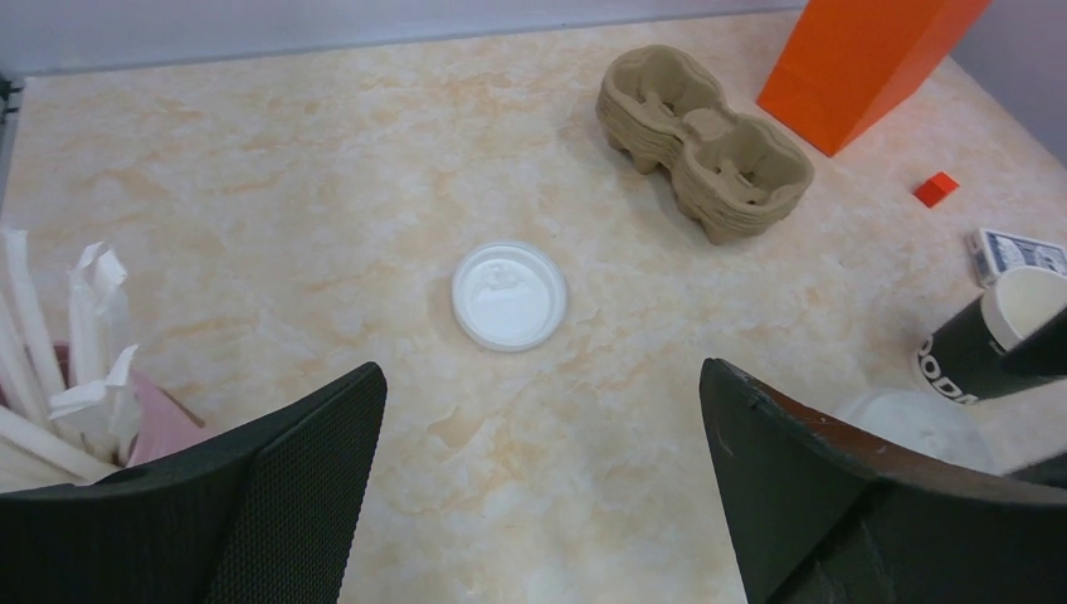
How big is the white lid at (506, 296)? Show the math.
Actual size: about 9.2 cm
Endpoints: (453, 296), (565, 296)
Size in the image = 565 - 453 = 112 px
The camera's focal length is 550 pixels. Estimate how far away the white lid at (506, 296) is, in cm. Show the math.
Distance from the camera = focal length * actual size / size in the image = 550 * 9.2 / 112 = 45.2 cm
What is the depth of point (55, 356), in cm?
24.8
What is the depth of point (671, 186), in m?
0.56
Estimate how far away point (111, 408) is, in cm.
18.9
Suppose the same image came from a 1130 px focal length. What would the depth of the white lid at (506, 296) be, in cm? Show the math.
Distance from the camera = focal length * actual size / size in the image = 1130 * 9.2 / 112 = 92.8 cm
